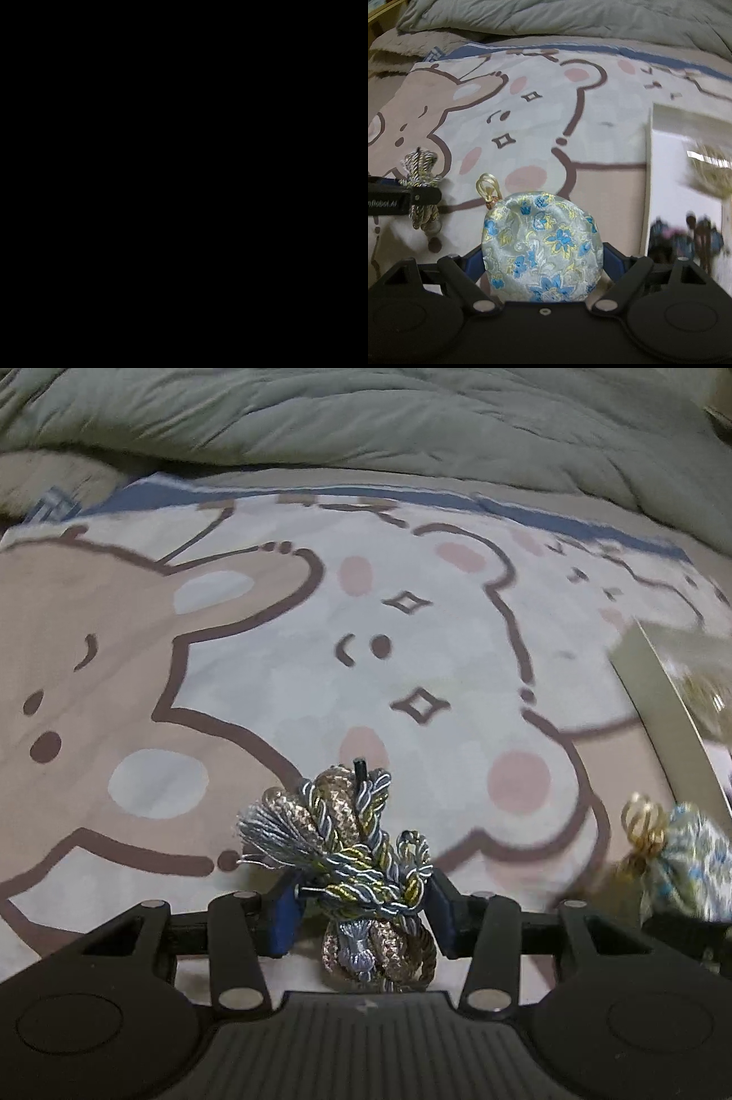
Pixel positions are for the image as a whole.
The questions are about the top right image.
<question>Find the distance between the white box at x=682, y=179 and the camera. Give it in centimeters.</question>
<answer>22.2 centimeters or so.</answer>
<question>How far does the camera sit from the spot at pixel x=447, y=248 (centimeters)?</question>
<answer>21.7 centimeters from the camera.</answer>
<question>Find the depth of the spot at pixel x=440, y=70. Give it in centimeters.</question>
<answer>It's roughly 42.7 centimeters from the lens.</answer>
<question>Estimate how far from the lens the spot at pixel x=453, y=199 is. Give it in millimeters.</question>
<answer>252 millimeters from the camera.</answer>
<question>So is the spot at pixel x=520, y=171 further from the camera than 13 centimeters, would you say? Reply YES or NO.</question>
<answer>YES</answer>
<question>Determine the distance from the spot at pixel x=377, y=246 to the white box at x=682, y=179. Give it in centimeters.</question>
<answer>roughly 44.5 centimeters</answer>
